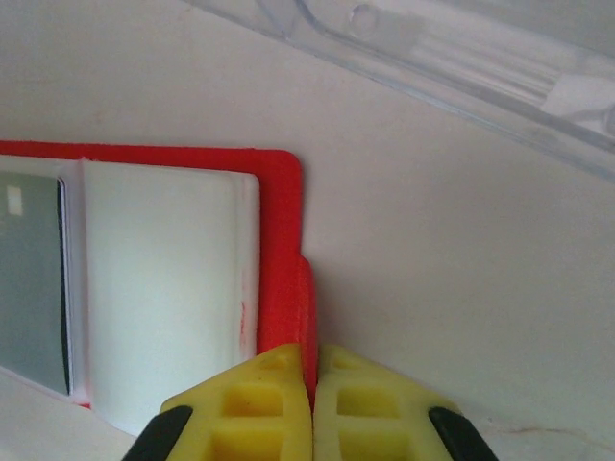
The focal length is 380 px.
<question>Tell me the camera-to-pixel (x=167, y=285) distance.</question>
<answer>11.8cm</answer>
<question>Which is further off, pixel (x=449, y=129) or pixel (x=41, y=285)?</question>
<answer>pixel (x=41, y=285)</answer>
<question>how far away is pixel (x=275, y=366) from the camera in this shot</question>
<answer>8.0cm</answer>
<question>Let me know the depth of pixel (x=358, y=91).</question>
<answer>9.7cm</answer>
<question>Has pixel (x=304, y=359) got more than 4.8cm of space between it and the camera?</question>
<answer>yes</answer>
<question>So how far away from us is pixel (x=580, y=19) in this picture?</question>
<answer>7.7cm</answer>
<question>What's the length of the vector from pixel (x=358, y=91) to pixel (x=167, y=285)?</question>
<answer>8.1cm</answer>
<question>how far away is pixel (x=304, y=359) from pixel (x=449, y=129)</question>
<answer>6.3cm</answer>
